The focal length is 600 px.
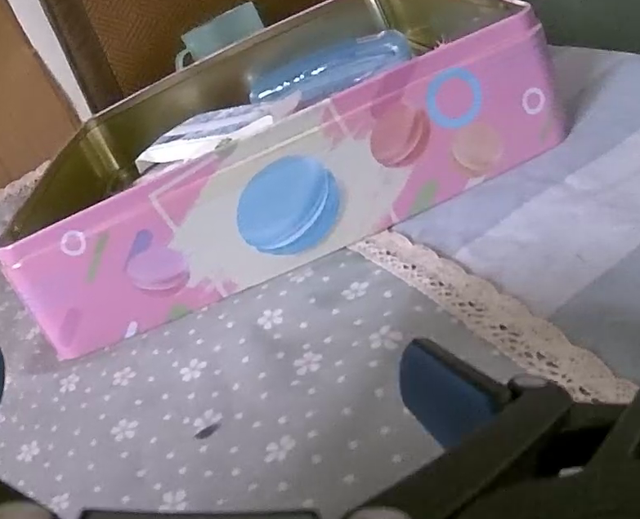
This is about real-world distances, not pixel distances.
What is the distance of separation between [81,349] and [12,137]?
37.4 cm

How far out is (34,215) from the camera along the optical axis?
33.4cm

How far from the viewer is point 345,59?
18.36 inches

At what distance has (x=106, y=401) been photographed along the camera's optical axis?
25.2cm

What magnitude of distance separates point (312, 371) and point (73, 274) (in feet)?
0.408

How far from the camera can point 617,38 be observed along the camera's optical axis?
45.9 cm

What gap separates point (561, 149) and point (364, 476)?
0.191 m

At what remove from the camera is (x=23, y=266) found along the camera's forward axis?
26.5 cm

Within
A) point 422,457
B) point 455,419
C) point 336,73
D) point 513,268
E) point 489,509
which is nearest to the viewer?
point 489,509

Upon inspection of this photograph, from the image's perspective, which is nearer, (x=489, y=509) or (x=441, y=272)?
(x=489, y=509)

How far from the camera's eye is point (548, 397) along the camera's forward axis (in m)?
0.089

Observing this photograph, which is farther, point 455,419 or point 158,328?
point 158,328

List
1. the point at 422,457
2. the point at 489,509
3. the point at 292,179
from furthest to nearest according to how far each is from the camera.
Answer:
the point at 292,179, the point at 422,457, the point at 489,509

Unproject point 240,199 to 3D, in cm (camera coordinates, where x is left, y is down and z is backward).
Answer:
(3.5, -2.6, -26.7)

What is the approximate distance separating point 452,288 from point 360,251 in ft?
0.187

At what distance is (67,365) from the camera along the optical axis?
11.20 inches

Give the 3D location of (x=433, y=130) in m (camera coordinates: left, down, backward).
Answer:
(-0.053, -0.057, -0.271)

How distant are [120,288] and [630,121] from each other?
0.269m

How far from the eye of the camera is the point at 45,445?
23.8 cm

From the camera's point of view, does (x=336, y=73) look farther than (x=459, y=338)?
Yes

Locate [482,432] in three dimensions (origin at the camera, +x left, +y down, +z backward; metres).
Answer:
(-0.023, 0.024, -0.080)

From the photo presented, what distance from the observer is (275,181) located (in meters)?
0.266

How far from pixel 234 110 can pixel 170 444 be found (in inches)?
10.95
